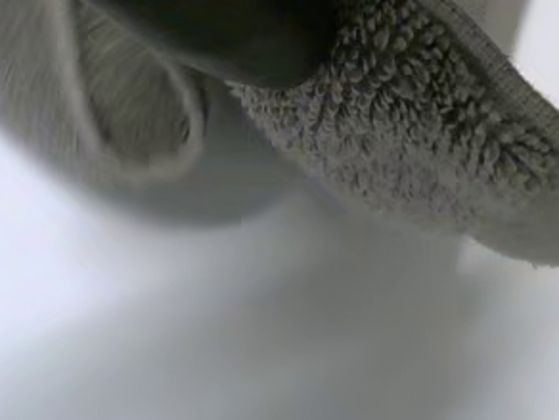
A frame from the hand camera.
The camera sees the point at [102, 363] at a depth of 277 mm.
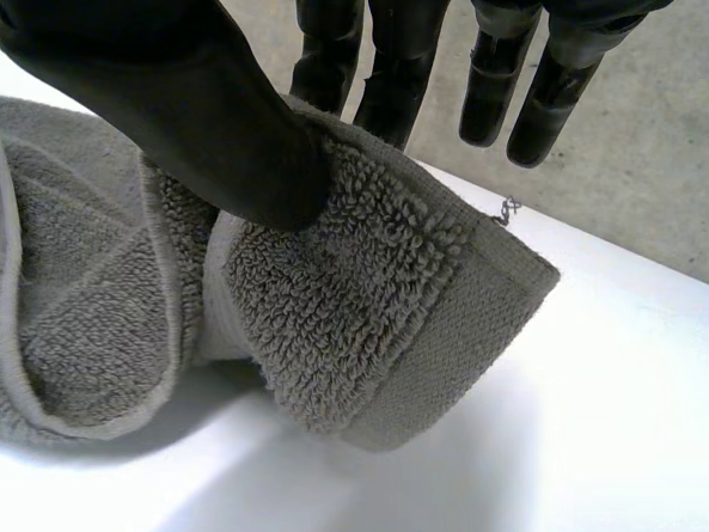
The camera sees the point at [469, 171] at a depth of 680 mm.
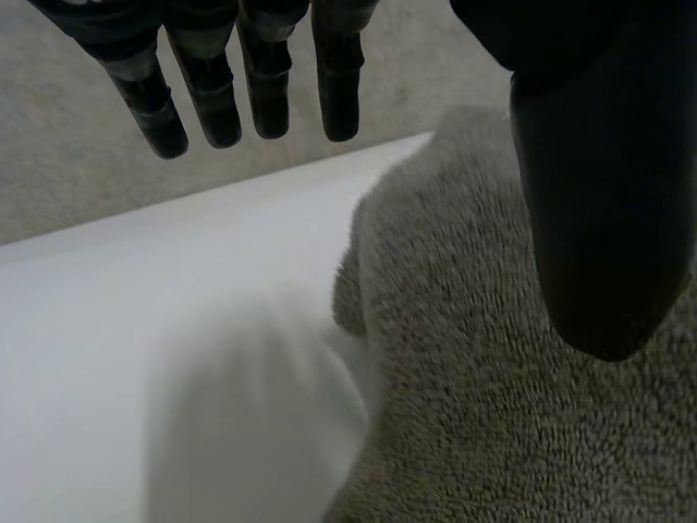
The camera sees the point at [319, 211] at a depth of 478 mm.
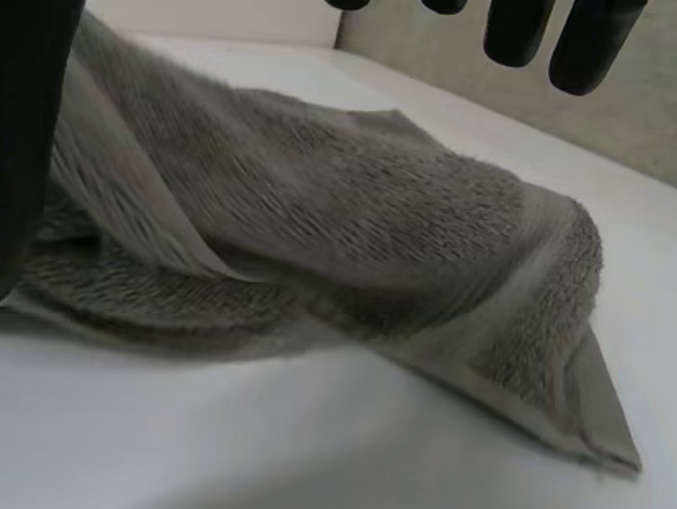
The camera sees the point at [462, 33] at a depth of 774 mm.
